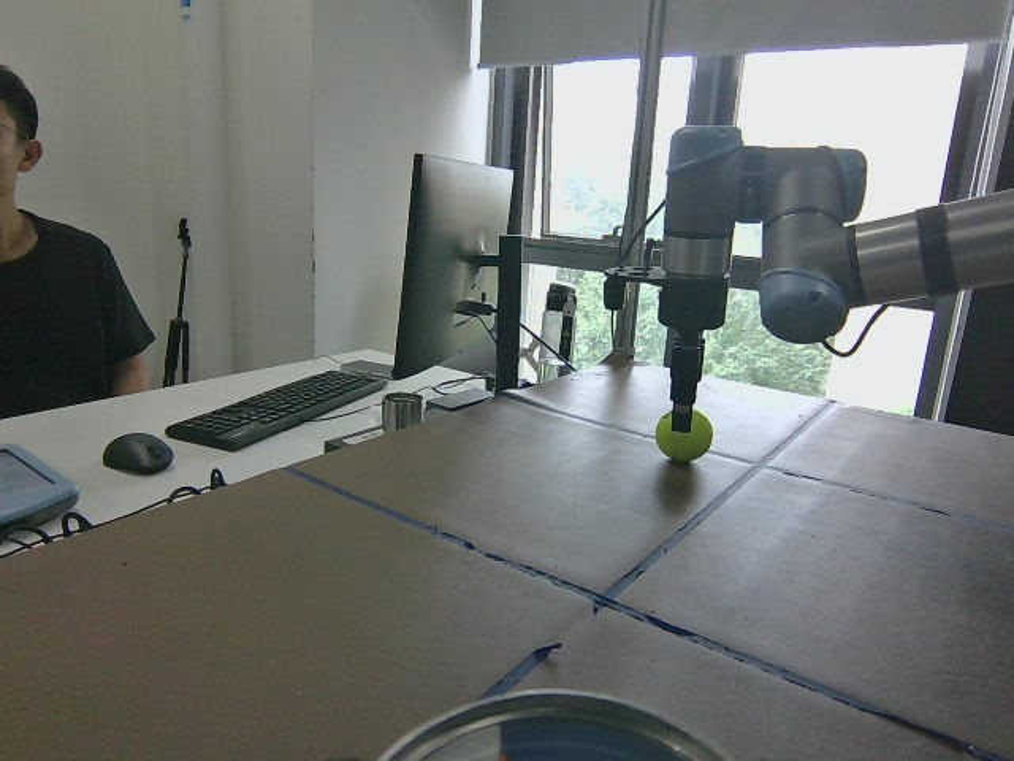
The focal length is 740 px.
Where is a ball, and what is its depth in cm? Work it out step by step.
Position in the image: (689, 439)
Opposite edges: (657, 440), (713, 433)
Size in pixels = sqrt((713 - 657)^2 + (440 - 433)^2) = 56 px
Real size ≈ 6.7 cm
Distance = focal length * real size / size in pixels = 740 * 6.7 / 56 = 88.5 cm
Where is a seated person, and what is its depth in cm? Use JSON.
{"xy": [46, 316], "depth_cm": 130.3}
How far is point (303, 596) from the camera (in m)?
0.567
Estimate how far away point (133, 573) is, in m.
0.586
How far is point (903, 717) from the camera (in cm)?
46.7
